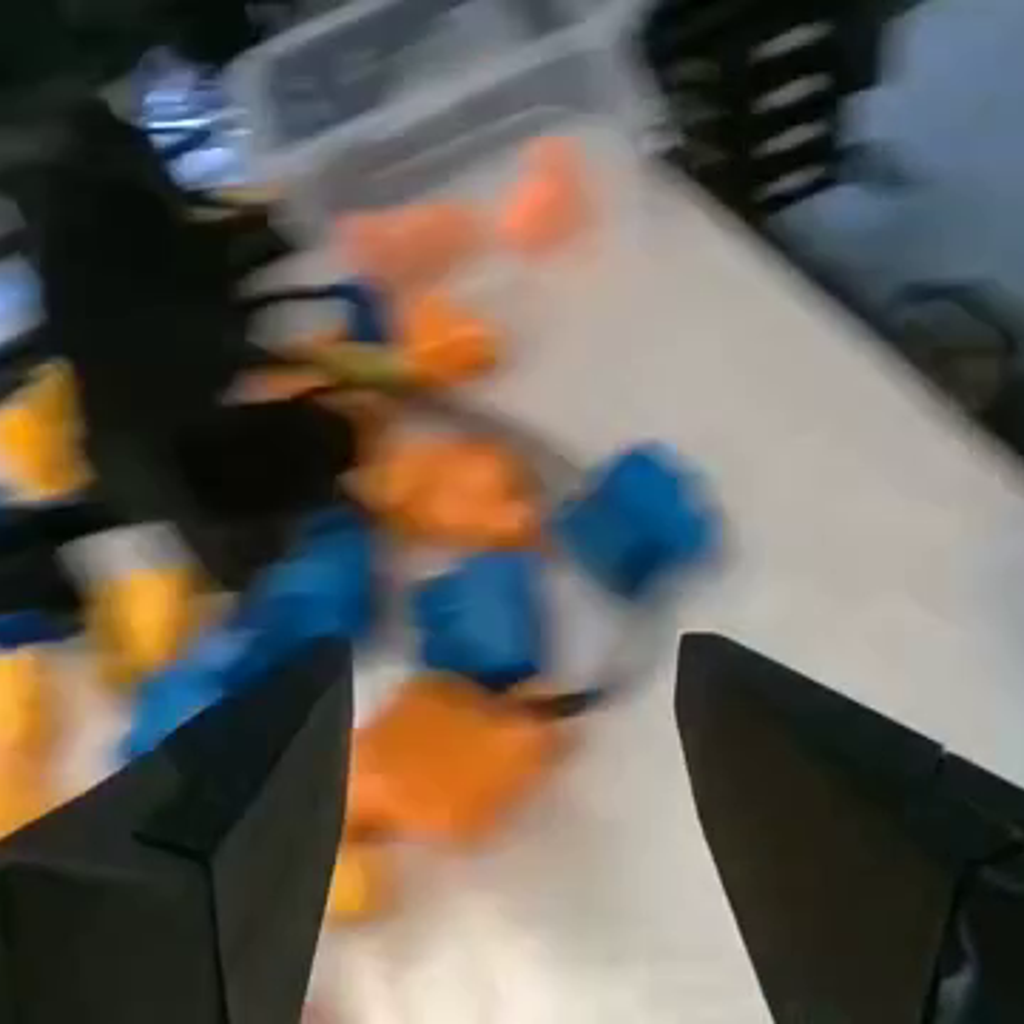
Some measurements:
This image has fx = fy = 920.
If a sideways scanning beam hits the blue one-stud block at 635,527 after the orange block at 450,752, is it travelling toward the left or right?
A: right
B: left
A
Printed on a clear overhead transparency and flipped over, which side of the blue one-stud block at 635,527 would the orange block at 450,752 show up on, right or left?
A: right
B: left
A
